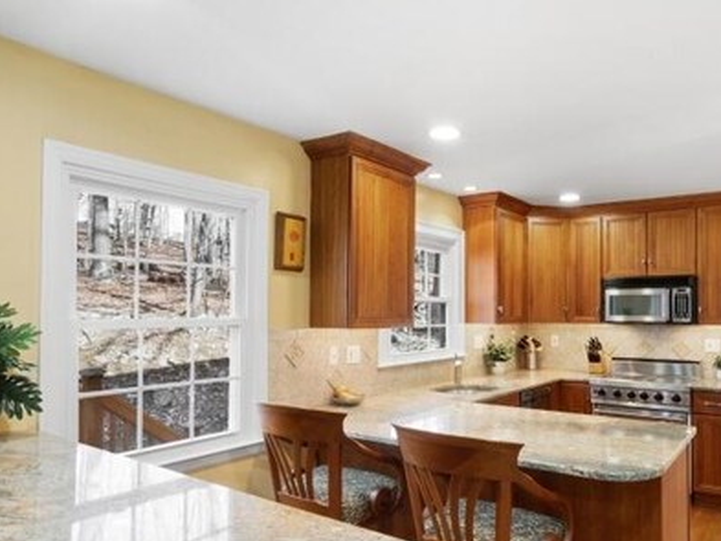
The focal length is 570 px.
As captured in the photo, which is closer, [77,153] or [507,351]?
[77,153]

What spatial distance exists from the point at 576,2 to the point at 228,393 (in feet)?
7.84

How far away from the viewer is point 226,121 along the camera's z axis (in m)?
2.98

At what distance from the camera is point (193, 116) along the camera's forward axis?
2.84 meters

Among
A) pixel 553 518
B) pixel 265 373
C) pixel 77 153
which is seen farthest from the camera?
pixel 265 373

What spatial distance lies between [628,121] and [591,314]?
98.1 inches

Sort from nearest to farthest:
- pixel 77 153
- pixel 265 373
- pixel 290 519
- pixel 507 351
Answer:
1. pixel 290 519
2. pixel 77 153
3. pixel 265 373
4. pixel 507 351

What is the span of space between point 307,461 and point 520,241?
345cm

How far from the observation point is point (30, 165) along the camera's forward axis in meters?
2.33

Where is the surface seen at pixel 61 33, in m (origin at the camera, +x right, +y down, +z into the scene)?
(-1.03, -0.83, 2.22)

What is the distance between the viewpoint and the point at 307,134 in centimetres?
321

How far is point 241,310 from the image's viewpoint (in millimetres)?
3084

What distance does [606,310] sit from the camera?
474 centimetres

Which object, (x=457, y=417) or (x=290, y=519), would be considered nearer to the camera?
(x=290, y=519)

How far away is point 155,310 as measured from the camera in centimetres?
279

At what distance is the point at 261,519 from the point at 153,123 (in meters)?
1.95

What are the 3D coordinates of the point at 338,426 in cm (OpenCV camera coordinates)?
(-7, 54, 194)

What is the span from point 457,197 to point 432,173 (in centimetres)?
77

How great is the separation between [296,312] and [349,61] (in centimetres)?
145

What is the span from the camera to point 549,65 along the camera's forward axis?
219 cm

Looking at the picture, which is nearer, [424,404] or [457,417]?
[457,417]

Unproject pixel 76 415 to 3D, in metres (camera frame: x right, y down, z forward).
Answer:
(-1.11, 0.58, 2.41)

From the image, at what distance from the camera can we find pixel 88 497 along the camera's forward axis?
4.92 ft
